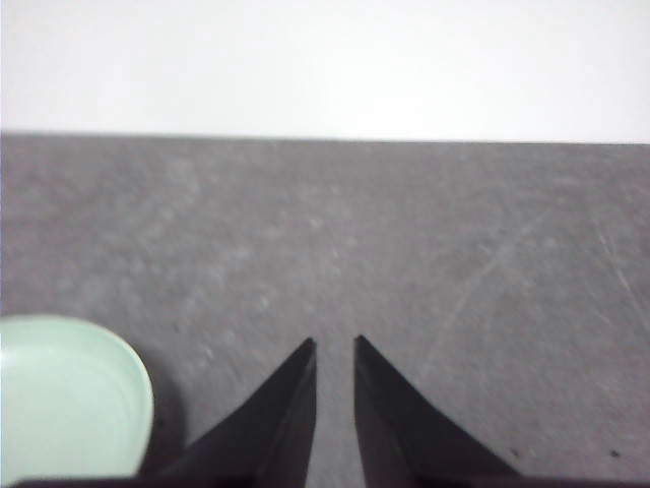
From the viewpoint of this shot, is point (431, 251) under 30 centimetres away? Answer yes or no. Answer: No
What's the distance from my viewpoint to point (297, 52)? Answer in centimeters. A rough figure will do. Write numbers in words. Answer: Sixty-four centimetres
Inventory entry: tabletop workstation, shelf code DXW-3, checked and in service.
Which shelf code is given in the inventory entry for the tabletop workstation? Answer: The shelf code given is DXW-3.
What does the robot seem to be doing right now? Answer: The gripper seems to be hovering over a mostly bare grey surface, holding nothing.
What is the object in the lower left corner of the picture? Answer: It looks like a pale green plate or shallow dish.
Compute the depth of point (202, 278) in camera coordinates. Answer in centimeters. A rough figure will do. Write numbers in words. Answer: Thirty-nine centimetres
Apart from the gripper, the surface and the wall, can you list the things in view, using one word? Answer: Plate
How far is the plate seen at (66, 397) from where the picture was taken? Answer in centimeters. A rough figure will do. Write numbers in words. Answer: Twenty-eight centimetres
